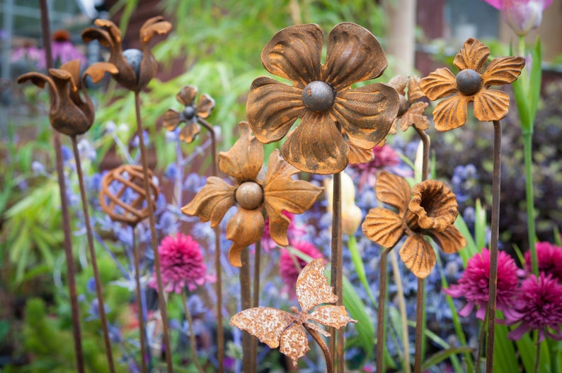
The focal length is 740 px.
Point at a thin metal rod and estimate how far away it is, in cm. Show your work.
Pixel: (216, 262)
Opposite edges: (210, 124), (221, 372)
Span in pixels = √((221 − 210)² + (372 − 124)²) = 248 px
Physical span ≈ 27.6 cm
Depth = focal length × physical span / span in pixels = 740 × 27.6 / 248 = 82.4 cm
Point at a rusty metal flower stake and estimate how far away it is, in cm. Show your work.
Pixel: (189, 136)
Opposite edges: (187, 85), (223, 369)
Span in pixels = √((223 − 187)² + (369 − 85)²) = 286 px
Physical span ≈ 31.9 cm
Depth = focal length × physical span / span in pixels = 740 × 31.9 / 286 = 82.5 cm
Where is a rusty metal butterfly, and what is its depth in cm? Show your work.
Pixel: (296, 320)
Opposite edges: (255, 335), (335, 294)
Span in pixels = √((335 − 255)² + (335 − 294)²) = 90 px
Physical span ≈ 7.3 cm
Depth = focal length × physical span / span in pixels = 740 × 7.3 / 90 = 60.0 cm
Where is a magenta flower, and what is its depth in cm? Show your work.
Pixel: (481, 281)
Opposite edges: (459, 311), (515, 265)
Span in pixels = √((515 − 459)² + (311 − 265)²) = 72 px
Physical span ≈ 7.9 cm
Depth = focal length × physical span / span in pixels = 740 × 7.9 / 72 = 81.2 cm
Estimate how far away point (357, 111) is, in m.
0.637
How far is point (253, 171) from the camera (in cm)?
71.3
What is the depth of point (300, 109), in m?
0.656
